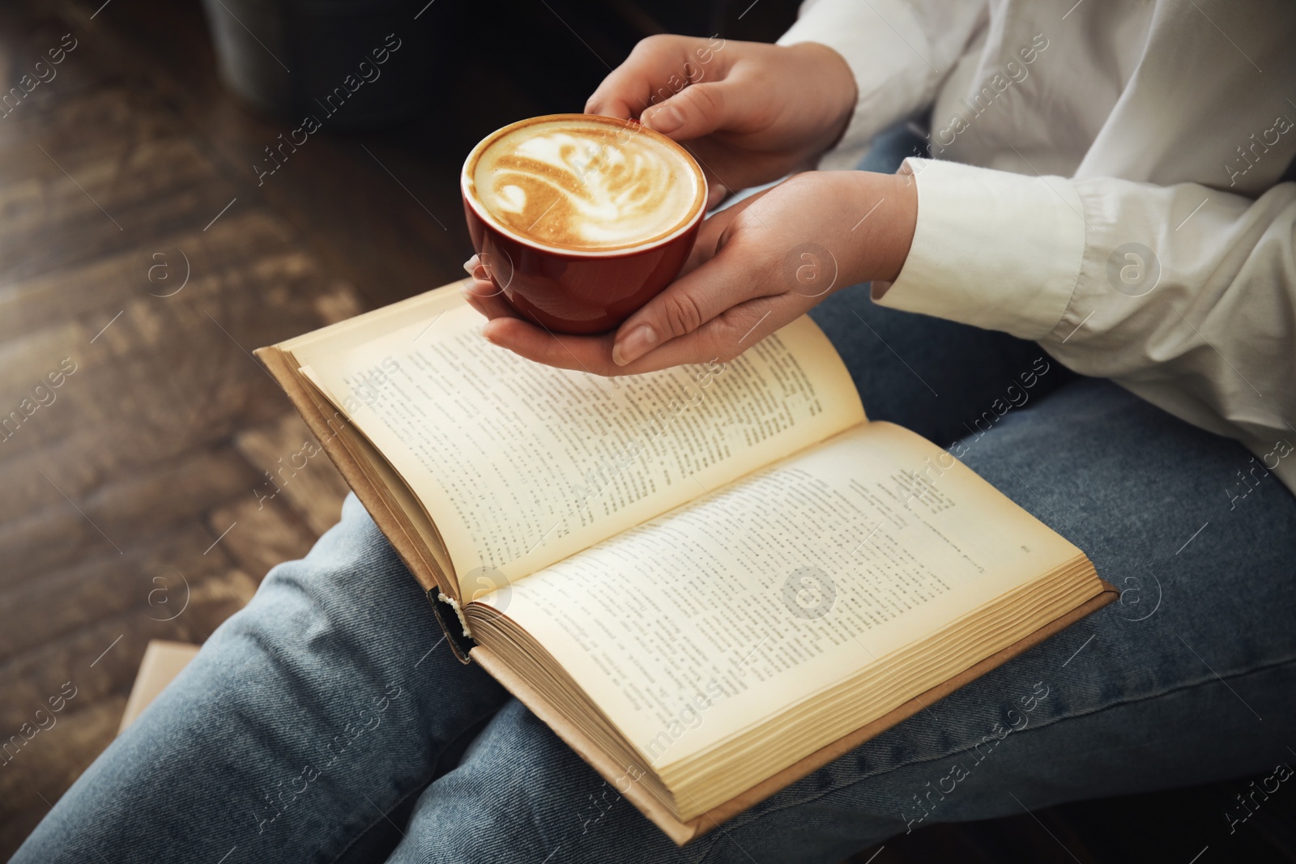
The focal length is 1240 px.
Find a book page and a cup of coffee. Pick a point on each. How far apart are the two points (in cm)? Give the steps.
Book page: pixel (777, 589), depth ≈ 45.1 cm
Cup of coffee: pixel (582, 215), depth ≈ 46.6 cm
Gap in the image plane ≈ 15.6 cm
Depth gap = 46.6 - 45.1 = 1.5 cm
Total distance = √(gap in the image plane² + depth gap²) = √(15.6² + 1.5²) = 15.7 cm
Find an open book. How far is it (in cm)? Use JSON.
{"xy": [678, 546], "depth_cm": 46.6}
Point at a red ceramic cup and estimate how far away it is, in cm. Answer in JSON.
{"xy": [572, 270], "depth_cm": 44.8}
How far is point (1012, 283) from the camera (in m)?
0.51
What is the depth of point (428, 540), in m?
0.47
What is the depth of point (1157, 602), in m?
0.49
